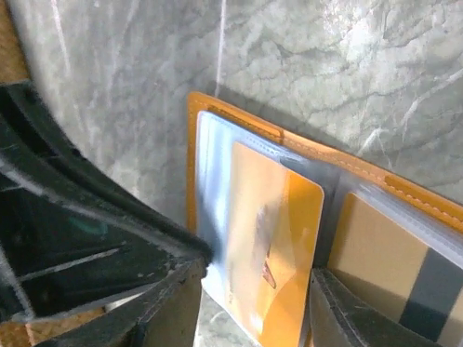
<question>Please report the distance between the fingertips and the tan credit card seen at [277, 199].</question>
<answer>Around 2.8cm, I'd say.</answer>
